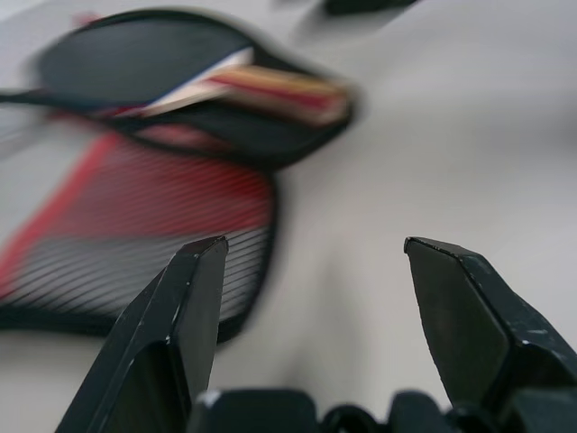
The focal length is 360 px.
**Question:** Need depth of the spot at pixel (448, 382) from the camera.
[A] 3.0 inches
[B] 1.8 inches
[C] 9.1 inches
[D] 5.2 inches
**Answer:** A

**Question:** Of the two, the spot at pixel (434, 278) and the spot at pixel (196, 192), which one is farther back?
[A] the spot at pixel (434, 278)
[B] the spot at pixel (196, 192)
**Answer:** B

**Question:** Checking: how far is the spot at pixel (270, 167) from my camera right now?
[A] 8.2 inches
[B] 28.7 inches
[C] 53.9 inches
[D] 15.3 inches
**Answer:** A

